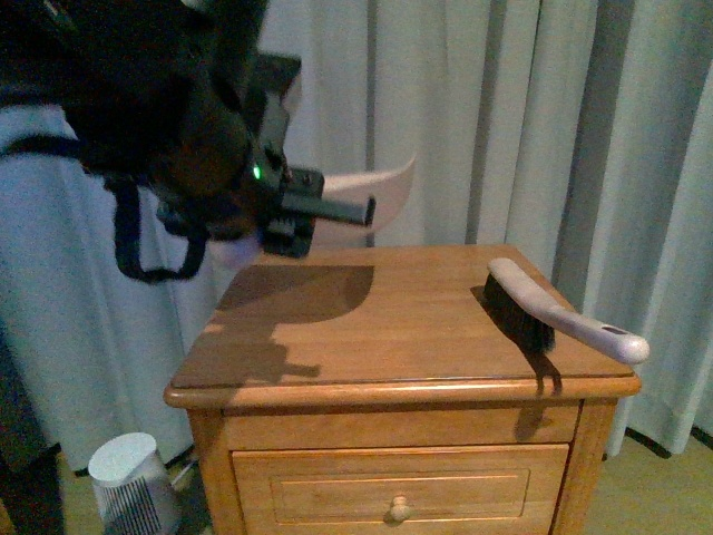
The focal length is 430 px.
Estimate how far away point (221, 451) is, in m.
0.500
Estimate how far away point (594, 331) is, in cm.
38.5
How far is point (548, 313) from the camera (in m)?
0.475
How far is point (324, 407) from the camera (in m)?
0.457
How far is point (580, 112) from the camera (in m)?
0.754
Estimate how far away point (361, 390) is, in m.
0.445
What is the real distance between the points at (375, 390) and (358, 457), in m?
0.111
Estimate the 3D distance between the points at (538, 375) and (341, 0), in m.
0.615
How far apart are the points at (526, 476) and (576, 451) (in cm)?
6.7
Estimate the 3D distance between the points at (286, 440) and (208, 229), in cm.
30.5
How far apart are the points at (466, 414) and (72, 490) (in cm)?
78.3
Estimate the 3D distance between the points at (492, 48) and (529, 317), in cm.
45.8
